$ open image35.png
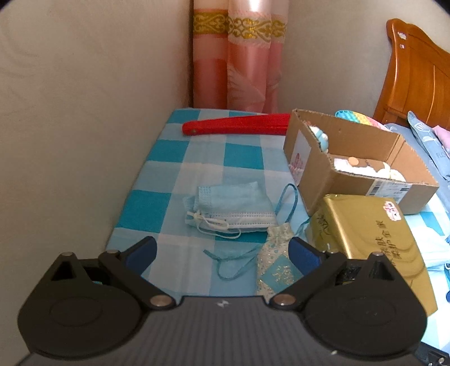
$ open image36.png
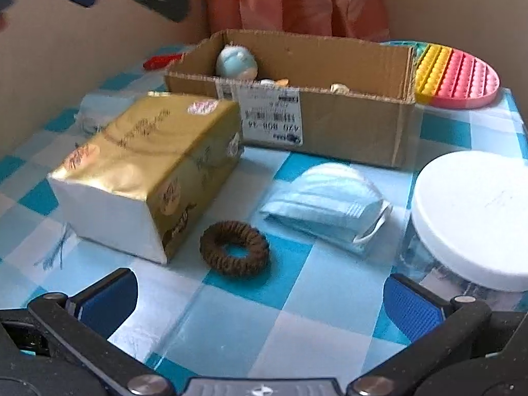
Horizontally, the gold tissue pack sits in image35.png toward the right.
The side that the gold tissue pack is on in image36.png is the left.
